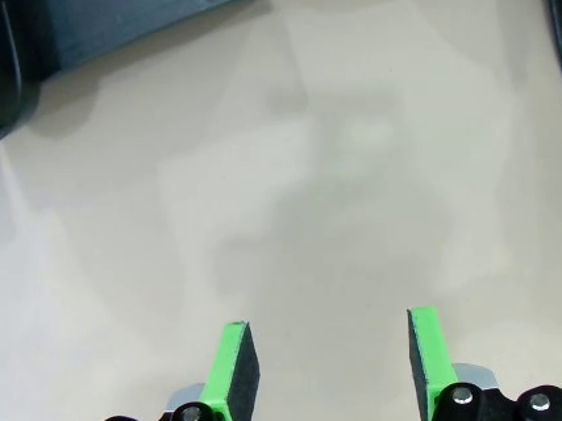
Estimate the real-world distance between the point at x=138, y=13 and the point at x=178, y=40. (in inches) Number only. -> 2.5
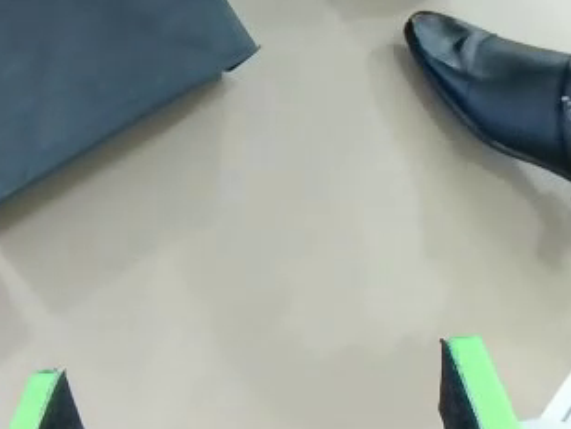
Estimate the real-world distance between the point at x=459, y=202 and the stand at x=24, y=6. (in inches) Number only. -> 14.4
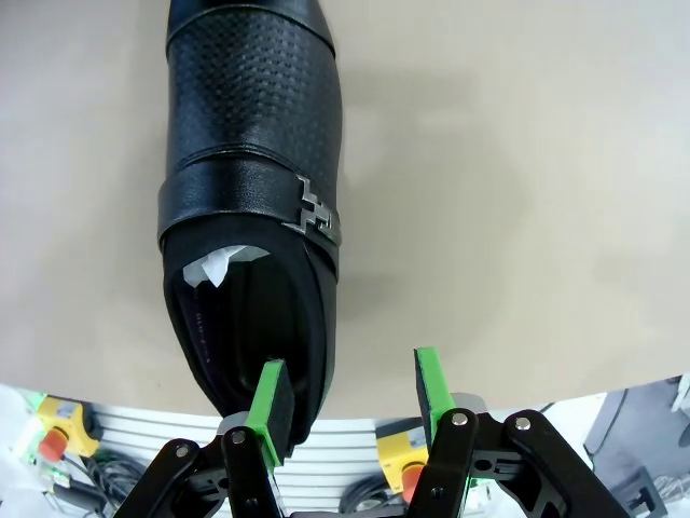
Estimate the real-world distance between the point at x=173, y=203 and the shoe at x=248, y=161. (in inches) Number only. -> 1.3
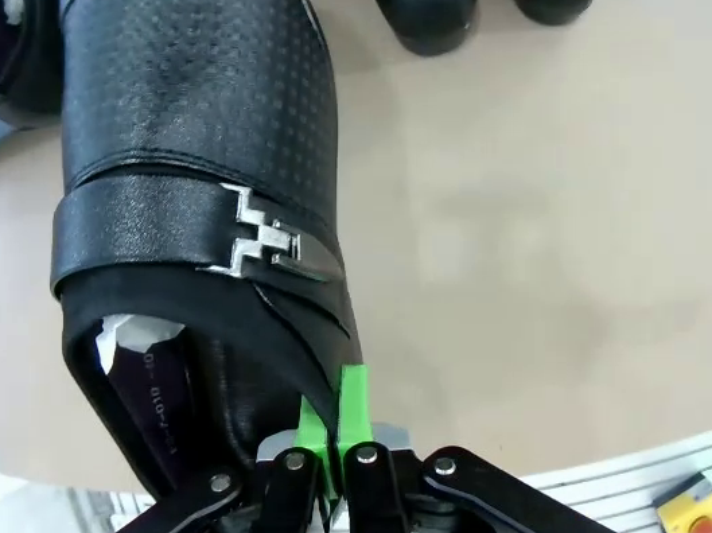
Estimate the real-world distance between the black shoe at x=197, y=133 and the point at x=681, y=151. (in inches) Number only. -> 14.2
